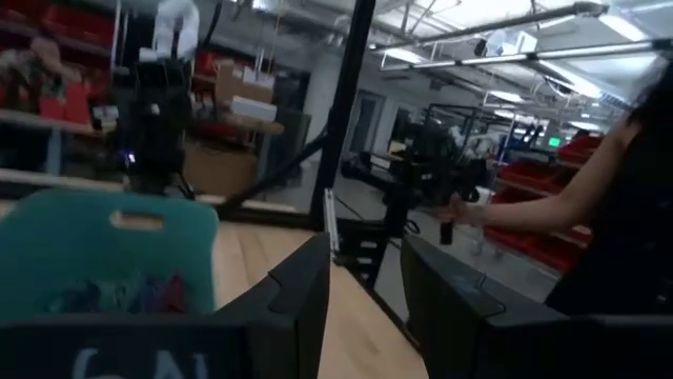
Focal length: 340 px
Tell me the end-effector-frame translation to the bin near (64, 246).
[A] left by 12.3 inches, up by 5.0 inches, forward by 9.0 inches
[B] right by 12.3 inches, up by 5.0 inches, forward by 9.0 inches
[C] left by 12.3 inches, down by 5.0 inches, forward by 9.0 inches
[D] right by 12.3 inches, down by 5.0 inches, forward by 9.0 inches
C
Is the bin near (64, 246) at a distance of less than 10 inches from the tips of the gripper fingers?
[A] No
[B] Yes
A
